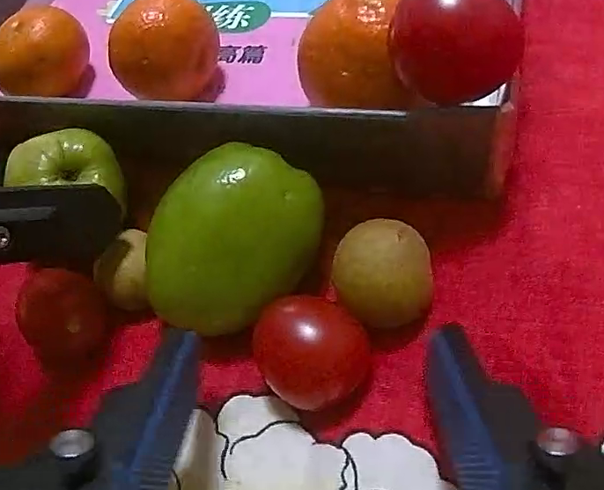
the brighter green oval fruit at (x=235, y=237) depth from viewpoint: 12.8 cm
larger camera distance the spot at pixel (x=513, y=308) or the spot at pixel (x=589, y=25): the spot at pixel (x=589, y=25)
the brighter green oval fruit at (x=235, y=237) to the glossy red tomato at (x=455, y=36) dist: 6.8 cm
depth at the glossy red tomato at (x=455, y=36): 10.5 cm
estimated depth of the spot at pixel (x=194, y=201): 13.0 cm
the spot at pixel (x=555, y=336) camera range: 11.8 cm
the spot at pixel (x=467, y=3) depth from viewpoint: 10.5 cm
distant one of the spot at pixel (x=156, y=330), the spot at pixel (x=288, y=196): the spot at pixel (x=156, y=330)
